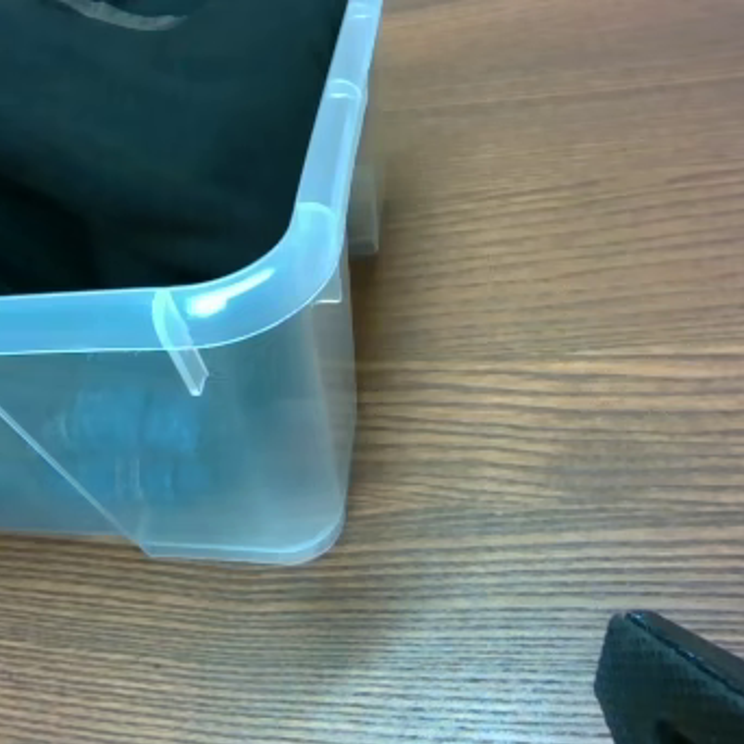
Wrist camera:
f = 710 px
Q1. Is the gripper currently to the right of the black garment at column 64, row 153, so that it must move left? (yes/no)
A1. yes

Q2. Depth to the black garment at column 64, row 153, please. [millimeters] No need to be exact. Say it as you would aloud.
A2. one hundred ninety-five millimetres

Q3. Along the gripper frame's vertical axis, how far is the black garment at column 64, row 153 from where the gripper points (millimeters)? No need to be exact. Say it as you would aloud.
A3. up by forty-nine millimetres

